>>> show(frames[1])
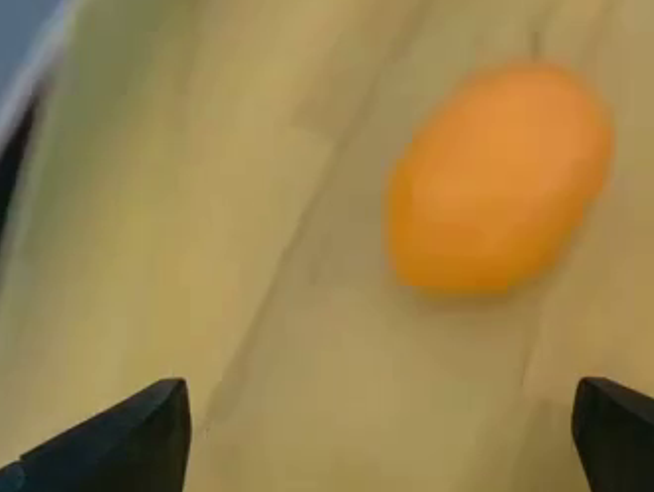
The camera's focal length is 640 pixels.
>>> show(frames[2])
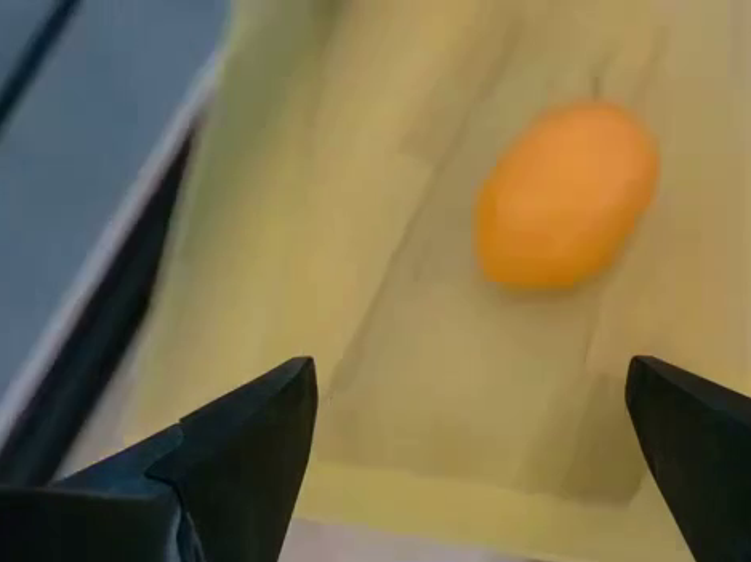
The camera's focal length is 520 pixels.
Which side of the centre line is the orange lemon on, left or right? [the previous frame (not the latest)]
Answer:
right
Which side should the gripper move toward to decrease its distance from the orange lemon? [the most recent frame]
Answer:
right
